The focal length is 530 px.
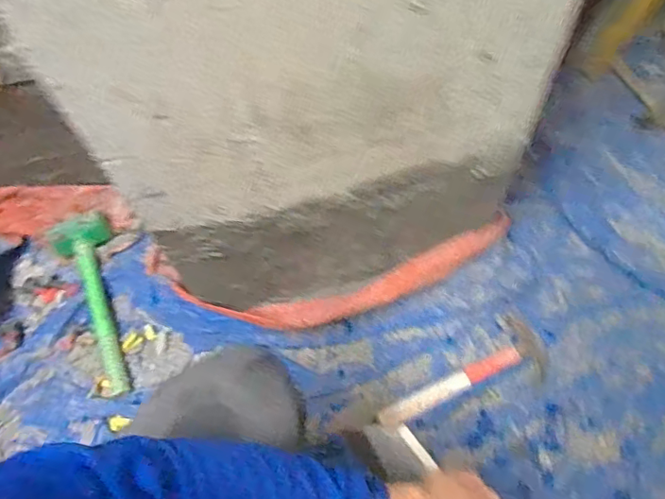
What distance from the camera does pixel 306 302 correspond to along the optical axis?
87.5cm

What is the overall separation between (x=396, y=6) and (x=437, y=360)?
1.942ft

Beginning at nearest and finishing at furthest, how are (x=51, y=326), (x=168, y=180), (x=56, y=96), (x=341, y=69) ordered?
1. (x=56, y=96)
2. (x=341, y=69)
3. (x=168, y=180)
4. (x=51, y=326)

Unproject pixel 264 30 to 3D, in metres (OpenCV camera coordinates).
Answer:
(-0.058, -0.189, 0.456)

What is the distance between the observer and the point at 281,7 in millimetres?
442

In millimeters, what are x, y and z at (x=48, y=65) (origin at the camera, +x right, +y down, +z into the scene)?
(-236, -152, 437)

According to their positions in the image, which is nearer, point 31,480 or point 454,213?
point 31,480

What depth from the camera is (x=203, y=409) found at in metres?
0.430

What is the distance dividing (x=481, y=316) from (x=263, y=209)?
0.466 meters

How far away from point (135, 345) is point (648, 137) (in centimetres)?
110.5

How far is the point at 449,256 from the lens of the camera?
2.875ft

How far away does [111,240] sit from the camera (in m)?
1.007

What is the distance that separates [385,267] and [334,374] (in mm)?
199

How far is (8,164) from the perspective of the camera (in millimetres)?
951

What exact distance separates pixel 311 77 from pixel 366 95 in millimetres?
73

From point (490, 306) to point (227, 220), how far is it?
50.8 centimetres

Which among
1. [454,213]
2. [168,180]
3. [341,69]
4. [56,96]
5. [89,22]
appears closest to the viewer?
[89,22]

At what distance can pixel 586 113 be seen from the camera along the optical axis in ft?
3.824

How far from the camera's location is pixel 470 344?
2.933 ft

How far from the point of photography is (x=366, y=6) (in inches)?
18.49

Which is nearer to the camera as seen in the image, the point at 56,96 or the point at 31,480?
the point at 31,480

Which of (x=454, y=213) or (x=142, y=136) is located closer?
(x=142, y=136)

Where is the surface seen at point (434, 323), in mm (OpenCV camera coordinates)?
(174, 127, 903)
